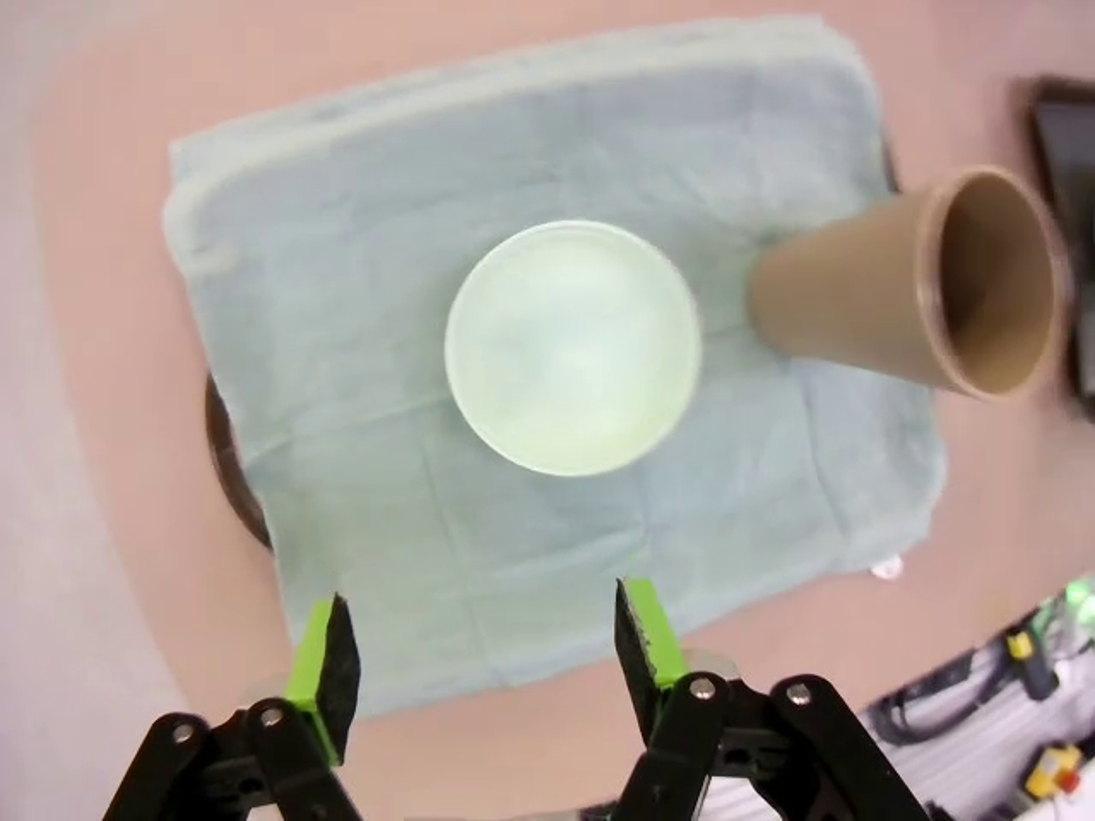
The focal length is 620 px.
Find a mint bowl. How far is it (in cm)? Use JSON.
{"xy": [574, 348], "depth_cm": 30.2}
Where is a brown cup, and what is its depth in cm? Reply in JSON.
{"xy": [892, 284], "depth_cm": 18.5}
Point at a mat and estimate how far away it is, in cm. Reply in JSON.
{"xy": [308, 274], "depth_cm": 30.6}
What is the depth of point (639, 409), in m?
0.292
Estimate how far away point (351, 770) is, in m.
0.363
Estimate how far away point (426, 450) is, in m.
0.327
